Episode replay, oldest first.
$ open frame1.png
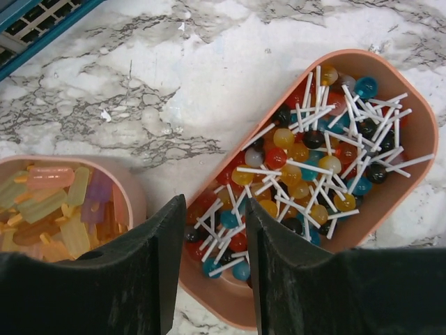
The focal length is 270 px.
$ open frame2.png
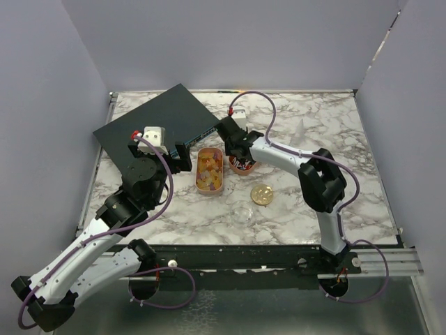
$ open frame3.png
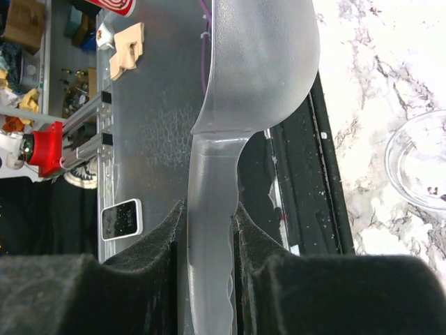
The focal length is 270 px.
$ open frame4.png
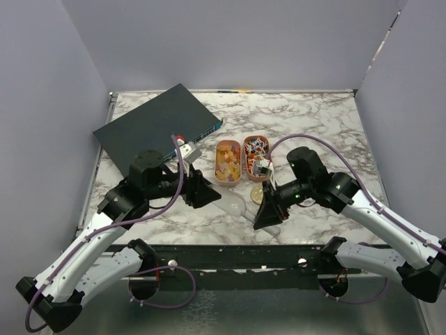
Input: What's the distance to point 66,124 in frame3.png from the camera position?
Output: 88.2 centimetres
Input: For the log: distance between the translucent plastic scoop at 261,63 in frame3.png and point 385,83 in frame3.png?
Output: 23.3 centimetres
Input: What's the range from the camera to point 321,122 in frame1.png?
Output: 18.8 centimetres
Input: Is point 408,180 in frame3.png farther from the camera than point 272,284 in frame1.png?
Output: yes
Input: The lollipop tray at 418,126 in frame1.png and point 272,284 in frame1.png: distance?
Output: 16.6 centimetres
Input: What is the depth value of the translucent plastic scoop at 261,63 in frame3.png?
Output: 13.7 centimetres
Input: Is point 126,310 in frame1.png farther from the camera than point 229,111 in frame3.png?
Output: no
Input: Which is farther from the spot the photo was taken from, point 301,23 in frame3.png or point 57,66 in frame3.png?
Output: point 57,66 in frame3.png
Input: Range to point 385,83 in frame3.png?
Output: 30.1 centimetres
